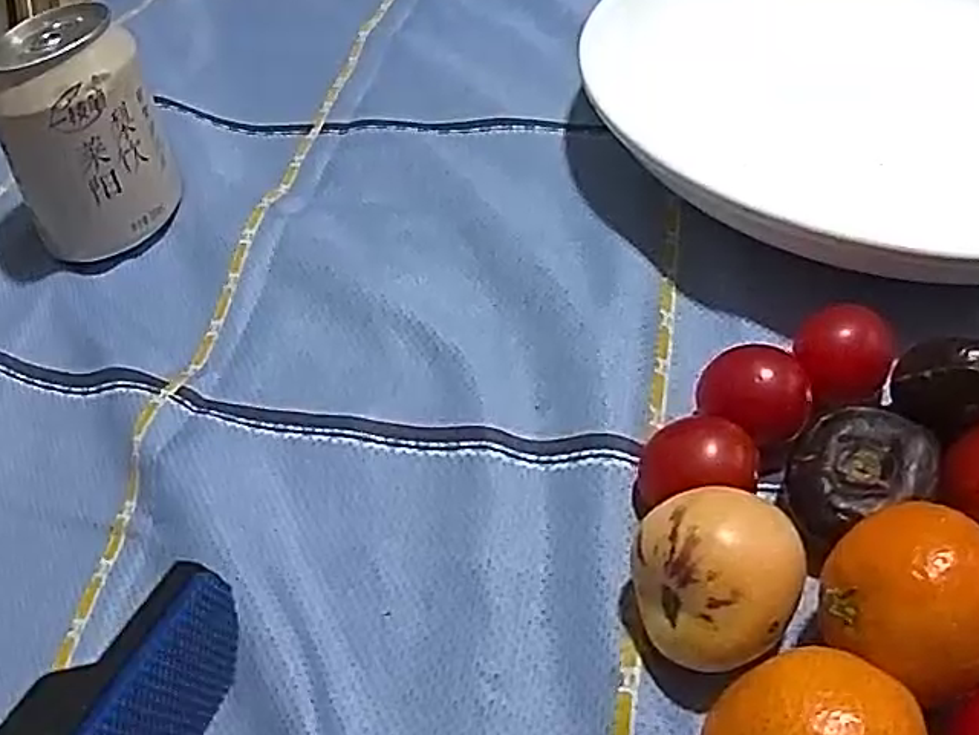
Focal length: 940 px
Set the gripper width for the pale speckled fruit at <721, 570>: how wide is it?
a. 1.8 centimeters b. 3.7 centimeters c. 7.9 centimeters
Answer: b
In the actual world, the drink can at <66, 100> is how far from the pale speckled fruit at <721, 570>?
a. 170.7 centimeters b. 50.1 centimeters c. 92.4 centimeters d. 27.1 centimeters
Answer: d
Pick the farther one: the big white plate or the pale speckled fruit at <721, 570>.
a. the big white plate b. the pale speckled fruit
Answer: a
